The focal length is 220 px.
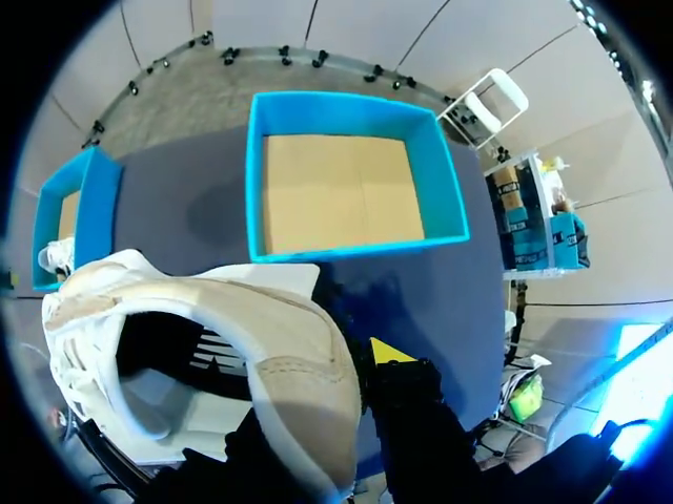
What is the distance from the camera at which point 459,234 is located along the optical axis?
0.395 metres

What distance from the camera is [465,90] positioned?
1461mm

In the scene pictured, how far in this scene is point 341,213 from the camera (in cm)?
44.9

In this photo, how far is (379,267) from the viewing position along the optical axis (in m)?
0.467

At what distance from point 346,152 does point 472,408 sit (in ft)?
2.781

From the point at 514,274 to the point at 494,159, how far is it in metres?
1.472

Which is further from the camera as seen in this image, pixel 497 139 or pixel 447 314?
pixel 497 139

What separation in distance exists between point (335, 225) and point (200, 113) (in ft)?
5.024

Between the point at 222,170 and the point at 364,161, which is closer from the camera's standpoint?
the point at 222,170

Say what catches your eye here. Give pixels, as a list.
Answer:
- sneaker [211, 336]

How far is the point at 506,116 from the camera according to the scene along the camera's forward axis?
1461 mm

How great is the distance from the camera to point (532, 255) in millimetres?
1056

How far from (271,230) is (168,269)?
241 millimetres

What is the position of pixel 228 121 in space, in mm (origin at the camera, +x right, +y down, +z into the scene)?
(-819, -920, 1107)

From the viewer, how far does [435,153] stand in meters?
0.416

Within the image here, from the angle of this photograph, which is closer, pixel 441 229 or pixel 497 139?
pixel 441 229

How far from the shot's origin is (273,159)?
0.415m

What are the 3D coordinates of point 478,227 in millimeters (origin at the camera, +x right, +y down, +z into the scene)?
(378, -92, 573)
